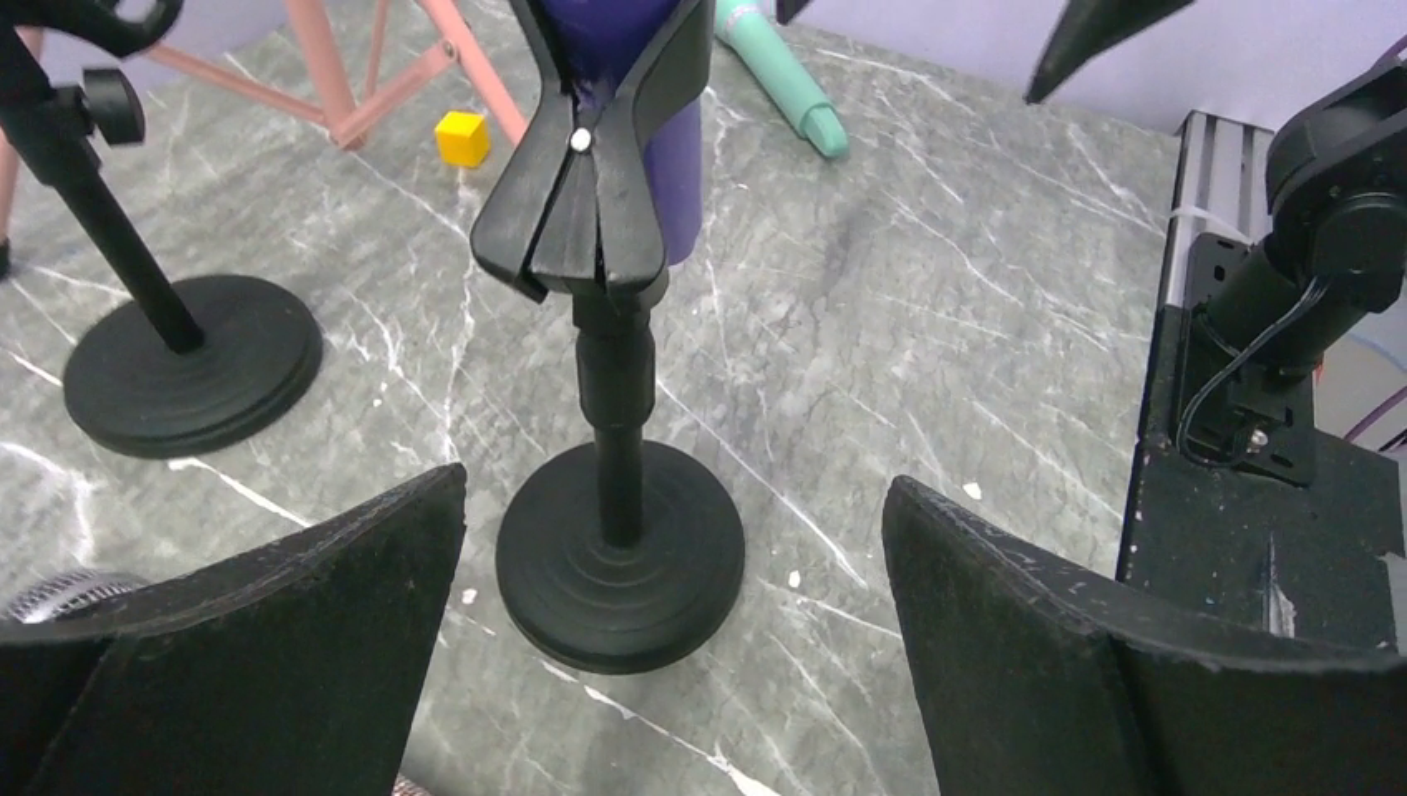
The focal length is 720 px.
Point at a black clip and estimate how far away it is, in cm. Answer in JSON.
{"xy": [564, 239], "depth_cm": 14.2}
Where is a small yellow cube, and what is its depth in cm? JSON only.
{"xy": [462, 131], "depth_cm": 47.5}
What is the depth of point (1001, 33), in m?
0.624
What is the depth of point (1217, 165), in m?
0.559
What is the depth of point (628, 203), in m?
0.143
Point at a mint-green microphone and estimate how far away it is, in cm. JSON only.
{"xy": [745, 32], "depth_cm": 57.9}
